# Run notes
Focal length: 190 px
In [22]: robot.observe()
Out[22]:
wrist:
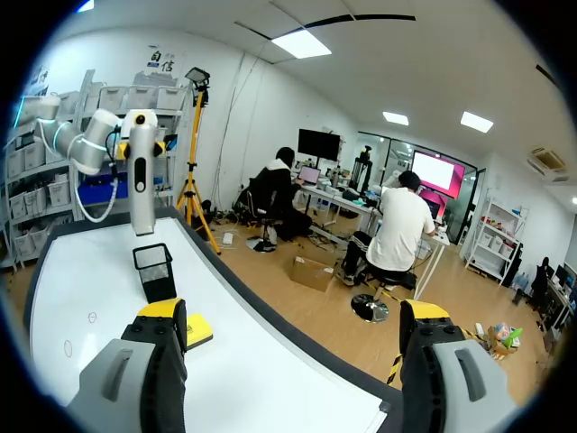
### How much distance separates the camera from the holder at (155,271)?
27 centimeters

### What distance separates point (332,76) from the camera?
270 centimeters

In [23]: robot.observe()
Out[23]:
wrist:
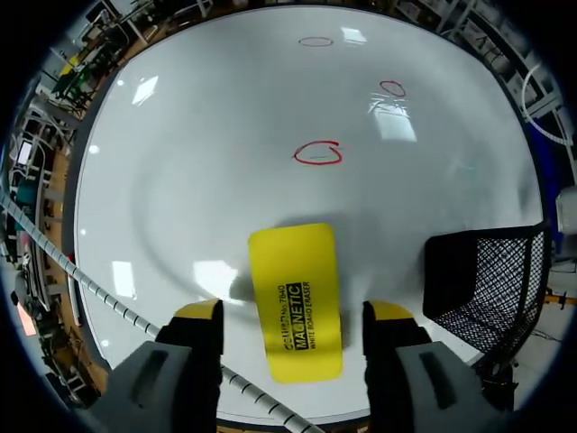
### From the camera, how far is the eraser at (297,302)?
10 centimeters

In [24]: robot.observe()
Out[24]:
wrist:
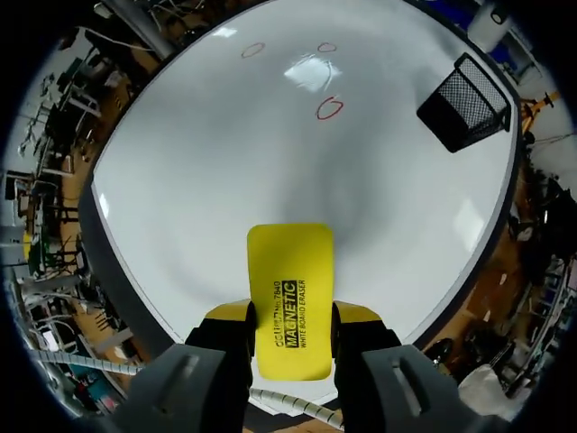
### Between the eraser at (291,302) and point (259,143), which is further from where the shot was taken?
Point (259,143)

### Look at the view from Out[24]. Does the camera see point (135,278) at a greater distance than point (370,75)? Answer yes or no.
Yes

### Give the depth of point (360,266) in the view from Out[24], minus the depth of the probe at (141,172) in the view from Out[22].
-5 centimeters

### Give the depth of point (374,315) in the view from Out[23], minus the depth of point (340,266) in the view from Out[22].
-191 centimeters

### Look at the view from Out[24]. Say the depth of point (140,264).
20 centimeters

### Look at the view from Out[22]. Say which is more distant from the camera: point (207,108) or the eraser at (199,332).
Point (207,108)

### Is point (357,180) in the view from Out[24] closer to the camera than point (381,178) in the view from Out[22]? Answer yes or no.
Yes

